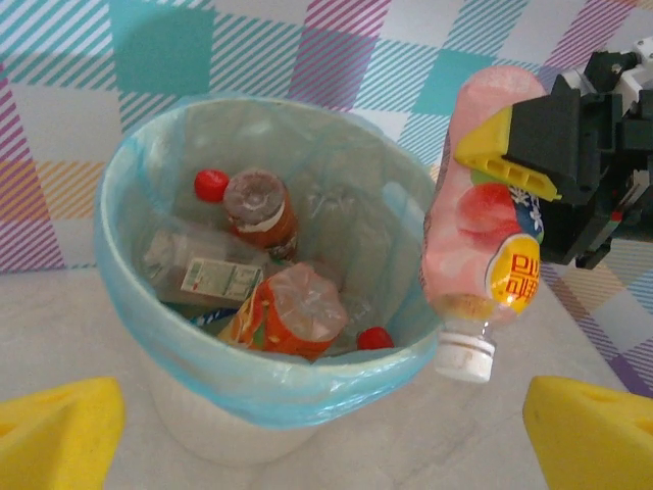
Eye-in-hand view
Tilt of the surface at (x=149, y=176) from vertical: 11°
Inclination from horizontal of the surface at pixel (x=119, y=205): 76°
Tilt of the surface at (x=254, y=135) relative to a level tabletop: 87°
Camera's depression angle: 45°
